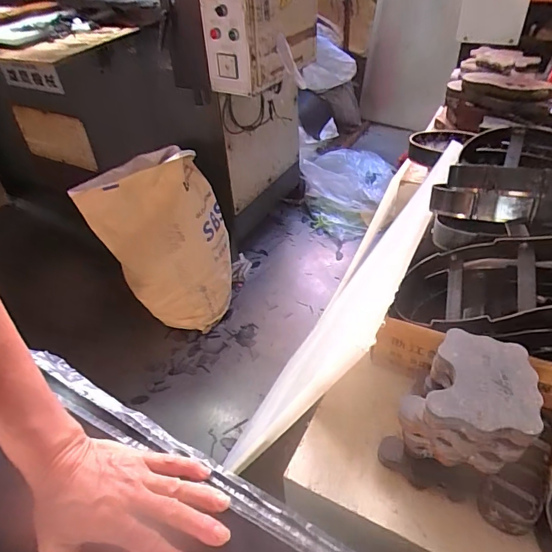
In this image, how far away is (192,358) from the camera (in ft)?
4.799

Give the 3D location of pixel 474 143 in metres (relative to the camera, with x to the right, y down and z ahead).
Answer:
(0.330, -0.220, 0.694)

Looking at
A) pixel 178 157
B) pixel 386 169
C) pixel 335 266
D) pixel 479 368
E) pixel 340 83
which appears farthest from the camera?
pixel 340 83

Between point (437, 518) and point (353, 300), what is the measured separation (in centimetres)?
72.1

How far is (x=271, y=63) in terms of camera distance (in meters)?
1.303

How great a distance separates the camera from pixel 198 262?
1.426m

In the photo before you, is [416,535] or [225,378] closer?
[416,535]

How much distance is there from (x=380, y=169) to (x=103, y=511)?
2.041 meters

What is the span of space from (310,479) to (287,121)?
1413 millimetres

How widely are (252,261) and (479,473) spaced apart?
4.882 ft

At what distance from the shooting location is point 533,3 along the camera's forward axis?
4.208 feet

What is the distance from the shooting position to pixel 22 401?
0.380 meters

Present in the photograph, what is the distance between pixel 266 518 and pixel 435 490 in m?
0.178

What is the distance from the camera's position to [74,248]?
210.8 cm

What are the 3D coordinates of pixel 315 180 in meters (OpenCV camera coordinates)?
(0.204, -0.497, 2.167)

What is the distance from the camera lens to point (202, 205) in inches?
56.12

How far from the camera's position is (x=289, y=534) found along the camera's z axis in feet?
1.201

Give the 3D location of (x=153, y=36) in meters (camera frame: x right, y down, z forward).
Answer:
(-0.397, -0.777, 1.356)

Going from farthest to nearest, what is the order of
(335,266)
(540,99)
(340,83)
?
(340,83), (335,266), (540,99)

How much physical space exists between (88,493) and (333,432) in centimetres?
26.3

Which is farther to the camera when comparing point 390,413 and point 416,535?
point 390,413

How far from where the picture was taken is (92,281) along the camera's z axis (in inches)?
80.69

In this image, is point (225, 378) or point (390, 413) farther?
point (225, 378)
